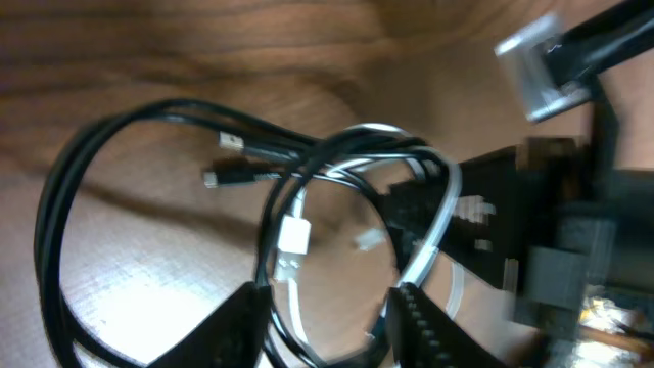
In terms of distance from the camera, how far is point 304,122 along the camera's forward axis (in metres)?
0.210

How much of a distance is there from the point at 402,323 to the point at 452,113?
248mm

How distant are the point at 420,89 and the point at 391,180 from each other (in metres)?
0.078

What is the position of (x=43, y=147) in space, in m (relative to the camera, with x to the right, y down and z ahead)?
(-0.121, -0.016, 0.139)

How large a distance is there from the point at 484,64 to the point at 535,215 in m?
0.224

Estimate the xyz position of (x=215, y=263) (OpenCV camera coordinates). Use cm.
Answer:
(-6.4, 4.4, 18.6)

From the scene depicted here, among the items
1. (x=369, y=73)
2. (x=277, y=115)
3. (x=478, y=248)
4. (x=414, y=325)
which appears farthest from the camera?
(x=369, y=73)

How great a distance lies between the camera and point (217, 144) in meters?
0.181

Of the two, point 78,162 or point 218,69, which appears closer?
point 78,162

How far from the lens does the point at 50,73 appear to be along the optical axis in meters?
0.139

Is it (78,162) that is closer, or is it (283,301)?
(78,162)

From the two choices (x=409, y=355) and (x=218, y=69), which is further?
(x=218, y=69)

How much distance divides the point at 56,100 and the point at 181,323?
123mm

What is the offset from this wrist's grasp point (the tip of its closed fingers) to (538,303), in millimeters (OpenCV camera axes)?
(89, 17, 44)

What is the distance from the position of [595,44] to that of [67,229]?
230 mm

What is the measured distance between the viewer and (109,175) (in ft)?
0.505

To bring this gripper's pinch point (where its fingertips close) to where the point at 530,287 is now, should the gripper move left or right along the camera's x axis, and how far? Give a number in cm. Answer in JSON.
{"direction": "right", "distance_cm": 8.6}

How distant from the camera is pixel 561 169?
0.149m

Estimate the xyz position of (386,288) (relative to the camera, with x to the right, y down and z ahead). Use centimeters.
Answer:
(4.6, 8.4, 26.7)

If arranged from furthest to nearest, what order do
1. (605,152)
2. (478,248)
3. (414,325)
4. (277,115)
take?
1. (277,115)
2. (478,248)
3. (605,152)
4. (414,325)

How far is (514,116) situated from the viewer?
35.7cm

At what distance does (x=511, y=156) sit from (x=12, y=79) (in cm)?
21.9

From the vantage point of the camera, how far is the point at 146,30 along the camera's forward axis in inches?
6.18

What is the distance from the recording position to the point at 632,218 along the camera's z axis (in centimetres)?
12.8

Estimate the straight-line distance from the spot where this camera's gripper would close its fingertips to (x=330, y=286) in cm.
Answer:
14.4

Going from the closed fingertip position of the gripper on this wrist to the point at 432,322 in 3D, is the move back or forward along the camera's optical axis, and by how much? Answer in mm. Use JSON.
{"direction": "back", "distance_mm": 26}

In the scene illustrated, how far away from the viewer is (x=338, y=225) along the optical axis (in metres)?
0.233
